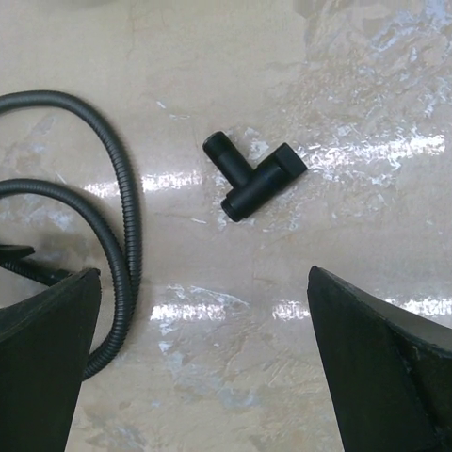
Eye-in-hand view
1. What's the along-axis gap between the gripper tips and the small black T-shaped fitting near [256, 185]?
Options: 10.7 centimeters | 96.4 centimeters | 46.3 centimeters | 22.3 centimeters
10.7 centimeters
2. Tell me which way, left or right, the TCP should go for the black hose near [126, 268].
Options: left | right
left
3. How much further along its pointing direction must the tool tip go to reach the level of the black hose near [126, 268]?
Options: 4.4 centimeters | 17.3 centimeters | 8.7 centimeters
8.7 centimeters
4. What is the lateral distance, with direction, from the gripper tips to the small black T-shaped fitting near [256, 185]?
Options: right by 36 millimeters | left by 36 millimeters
right by 36 millimeters
